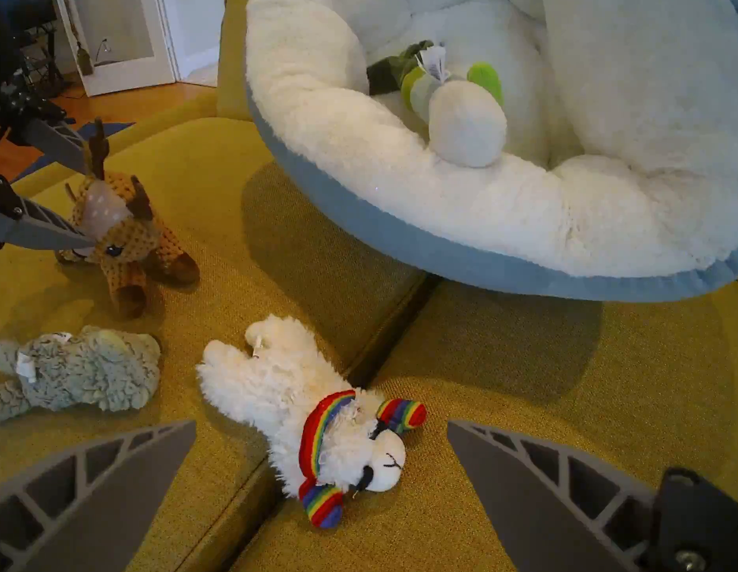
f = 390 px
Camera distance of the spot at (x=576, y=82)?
It's 29 cm away.

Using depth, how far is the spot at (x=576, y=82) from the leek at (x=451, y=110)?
Close to 12 cm.

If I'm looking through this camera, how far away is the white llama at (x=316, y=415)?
The white llama at (x=316, y=415) sits about 21 cm away.

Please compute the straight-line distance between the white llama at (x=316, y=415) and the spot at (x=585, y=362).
They're about 22 cm apart.

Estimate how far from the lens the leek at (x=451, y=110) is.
Somewhere near 25 cm.

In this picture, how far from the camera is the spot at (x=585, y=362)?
I'd say 30 cm.

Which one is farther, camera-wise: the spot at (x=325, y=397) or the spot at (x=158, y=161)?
Farther: the spot at (x=158, y=161)

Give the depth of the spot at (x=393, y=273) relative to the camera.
40 cm.

